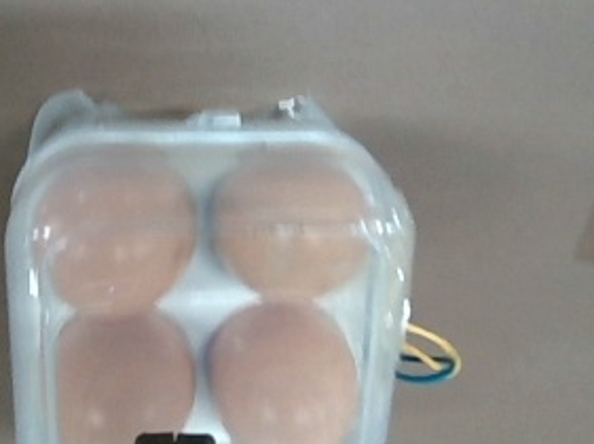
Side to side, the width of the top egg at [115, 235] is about 40 mm.
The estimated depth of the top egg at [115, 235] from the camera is 199 mm.
